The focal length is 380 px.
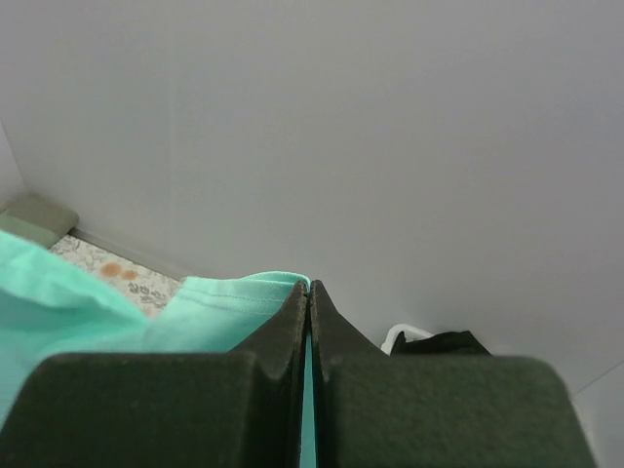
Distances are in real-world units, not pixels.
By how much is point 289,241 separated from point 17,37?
56.0 centimetres

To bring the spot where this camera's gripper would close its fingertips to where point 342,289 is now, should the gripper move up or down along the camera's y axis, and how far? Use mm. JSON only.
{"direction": "down", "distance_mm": 76}

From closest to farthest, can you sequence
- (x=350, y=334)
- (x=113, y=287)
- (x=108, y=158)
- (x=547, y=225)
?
1. (x=350, y=334)
2. (x=547, y=225)
3. (x=108, y=158)
4. (x=113, y=287)

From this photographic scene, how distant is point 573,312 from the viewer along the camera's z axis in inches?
23.23

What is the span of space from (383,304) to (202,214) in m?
0.38

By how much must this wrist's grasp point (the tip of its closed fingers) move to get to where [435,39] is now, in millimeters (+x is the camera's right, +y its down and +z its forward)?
(144, -250, 291)

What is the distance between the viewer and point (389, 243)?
0.63 metres

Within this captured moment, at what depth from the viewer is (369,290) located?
69.8 cm

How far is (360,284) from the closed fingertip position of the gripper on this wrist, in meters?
0.56

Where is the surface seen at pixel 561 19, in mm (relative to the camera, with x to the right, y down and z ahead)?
(258, -228, 393)

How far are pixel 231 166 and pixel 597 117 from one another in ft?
1.65

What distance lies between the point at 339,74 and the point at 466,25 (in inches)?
6.19

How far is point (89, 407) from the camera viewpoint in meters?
0.03

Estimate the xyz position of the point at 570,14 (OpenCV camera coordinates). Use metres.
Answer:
(0.265, -0.230, 0.389)

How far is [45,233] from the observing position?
79.5 cm

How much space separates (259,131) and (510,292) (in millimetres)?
467

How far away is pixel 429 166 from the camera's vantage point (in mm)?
529

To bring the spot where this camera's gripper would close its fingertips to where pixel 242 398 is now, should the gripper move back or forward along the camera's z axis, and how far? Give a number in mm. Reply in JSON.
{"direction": "back", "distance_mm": 115}

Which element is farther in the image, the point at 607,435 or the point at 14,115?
the point at 14,115

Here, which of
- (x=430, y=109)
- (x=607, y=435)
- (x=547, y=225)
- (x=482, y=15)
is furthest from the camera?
(x=607, y=435)

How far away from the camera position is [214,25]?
0.51m

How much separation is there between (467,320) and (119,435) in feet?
2.33

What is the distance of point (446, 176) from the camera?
0.53 m

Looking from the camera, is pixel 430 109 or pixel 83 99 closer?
pixel 430 109

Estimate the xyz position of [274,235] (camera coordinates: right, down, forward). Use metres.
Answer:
(-0.069, -0.005, 0.695)

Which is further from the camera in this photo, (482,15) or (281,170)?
(281,170)

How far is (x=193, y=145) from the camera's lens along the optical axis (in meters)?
0.64
